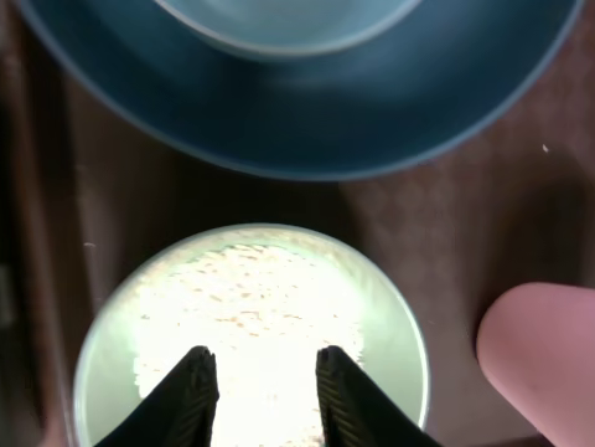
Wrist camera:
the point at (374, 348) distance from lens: 17 cm
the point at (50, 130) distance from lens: 16 cm
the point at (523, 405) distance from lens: 17 cm
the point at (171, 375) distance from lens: 7 cm
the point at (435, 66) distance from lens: 16 cm
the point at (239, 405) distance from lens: 18 cm
